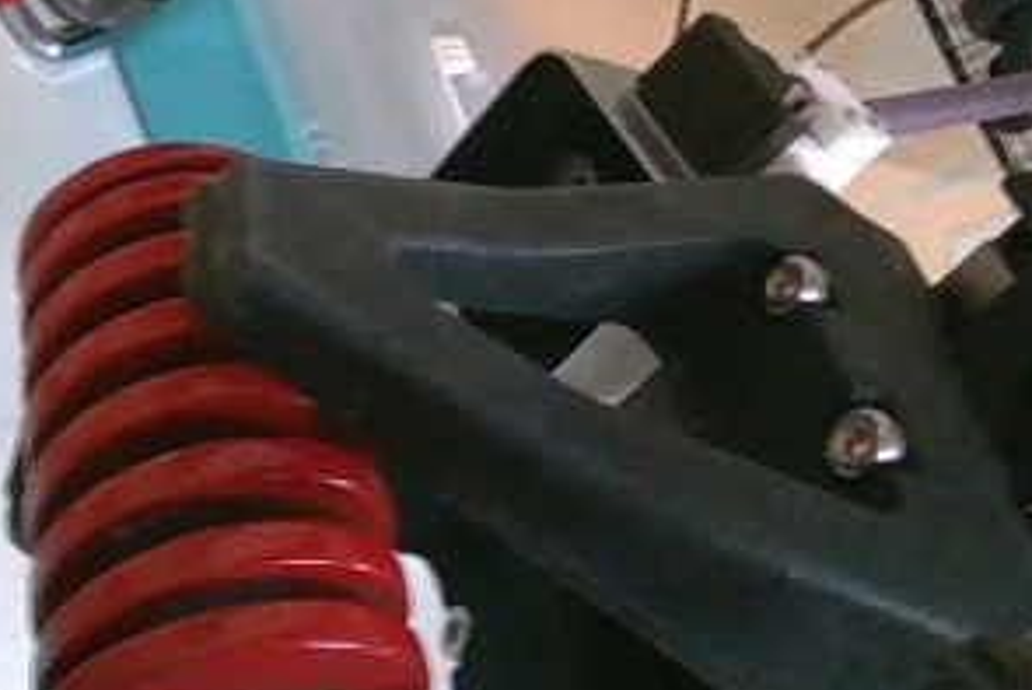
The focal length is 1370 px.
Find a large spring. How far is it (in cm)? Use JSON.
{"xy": [232, 684], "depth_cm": 9.7}
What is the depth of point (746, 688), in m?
0.117
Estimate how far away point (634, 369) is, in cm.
14.9
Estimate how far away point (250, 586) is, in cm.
10.0
